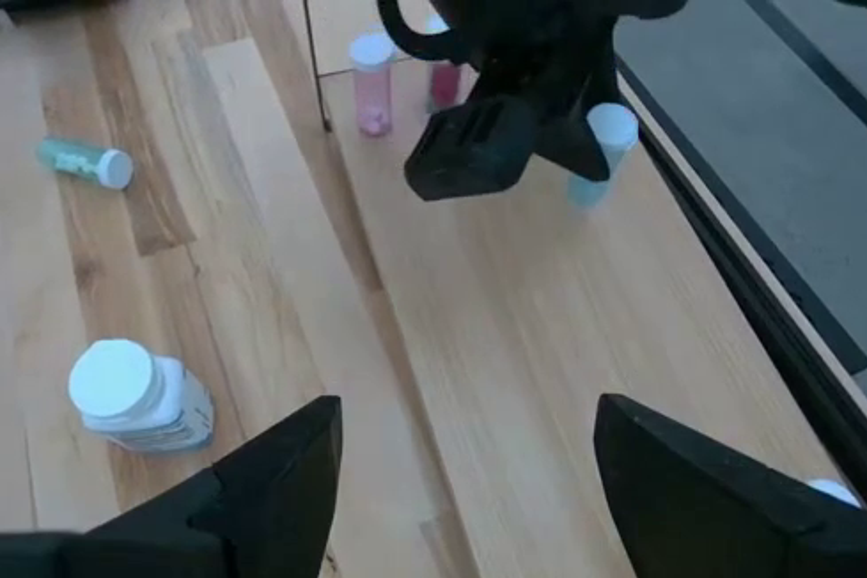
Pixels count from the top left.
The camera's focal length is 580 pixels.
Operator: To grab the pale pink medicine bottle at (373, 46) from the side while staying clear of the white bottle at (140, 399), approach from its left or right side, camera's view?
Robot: Right
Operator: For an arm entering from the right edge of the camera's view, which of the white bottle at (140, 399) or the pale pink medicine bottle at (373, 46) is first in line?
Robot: The pale pink medicine bottle
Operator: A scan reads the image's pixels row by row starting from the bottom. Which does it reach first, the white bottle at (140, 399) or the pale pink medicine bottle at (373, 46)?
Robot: The white bottle
